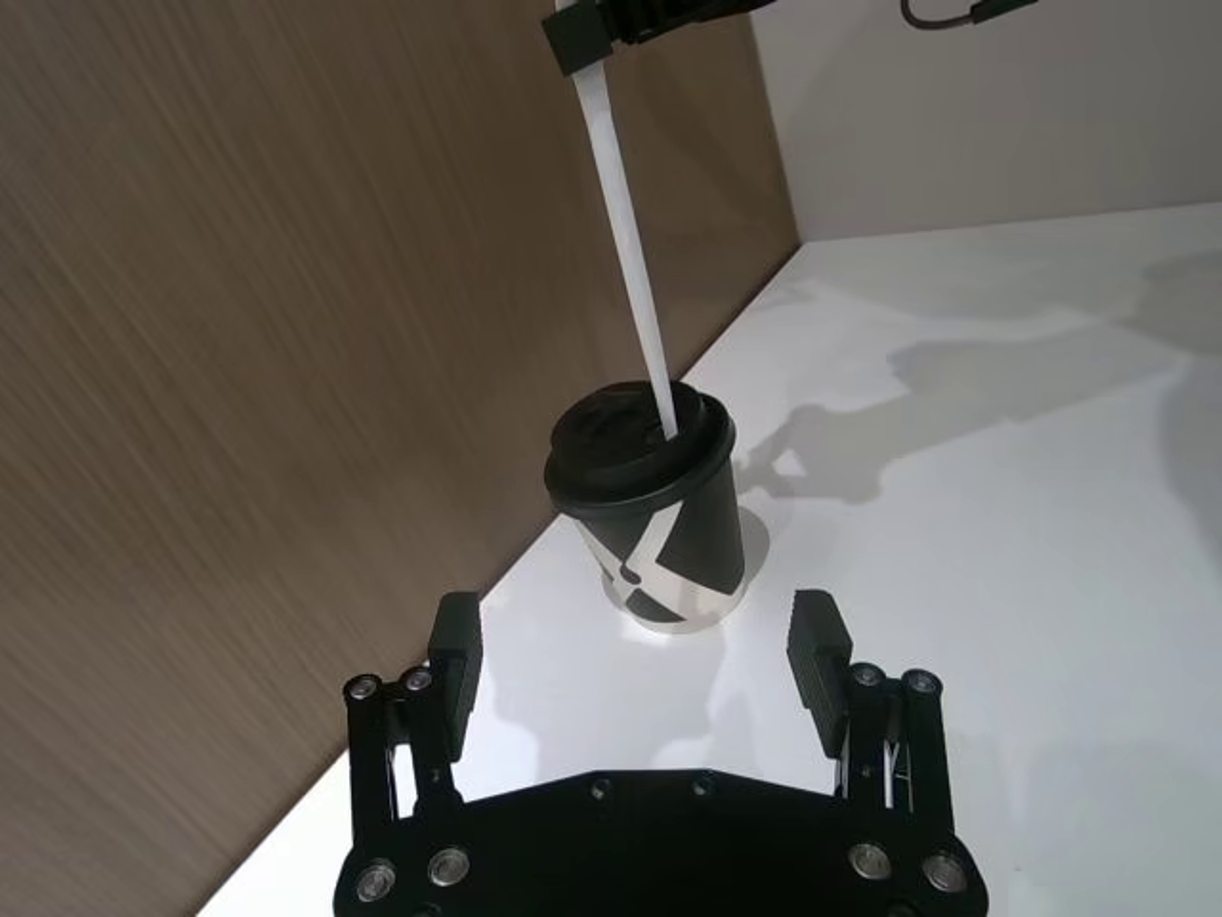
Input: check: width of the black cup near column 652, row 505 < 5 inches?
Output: Yes.
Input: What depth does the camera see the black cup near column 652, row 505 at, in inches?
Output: Around 12.5 inches.
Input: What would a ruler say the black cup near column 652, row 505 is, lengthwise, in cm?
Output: Around 12.2 centimeters.
